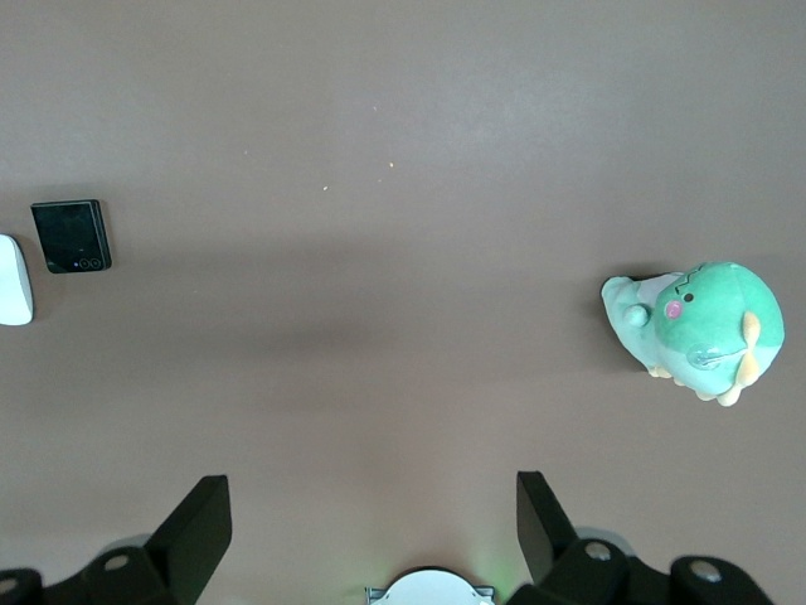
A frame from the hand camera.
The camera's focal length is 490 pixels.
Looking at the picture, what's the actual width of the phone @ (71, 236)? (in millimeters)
It measures about 76 millimeters.
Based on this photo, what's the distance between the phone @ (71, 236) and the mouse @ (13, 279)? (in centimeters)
About 9.4 centimeters, straight-line.
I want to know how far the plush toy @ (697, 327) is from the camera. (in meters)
Its depth is about 0.438 meters.
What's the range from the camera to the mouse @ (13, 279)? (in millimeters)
Estimated at 582 millimeters.
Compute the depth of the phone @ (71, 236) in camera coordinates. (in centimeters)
57.0 centimeters or so.
